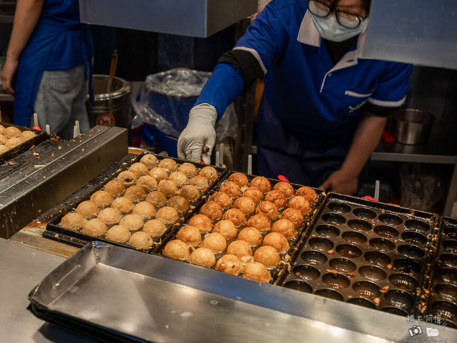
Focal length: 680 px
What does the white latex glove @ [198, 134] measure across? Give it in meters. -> 0.09 m.
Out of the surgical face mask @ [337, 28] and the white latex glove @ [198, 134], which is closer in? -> The surgical face mask.
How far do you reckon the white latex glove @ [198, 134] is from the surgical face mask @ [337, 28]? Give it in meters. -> 0.48 m.
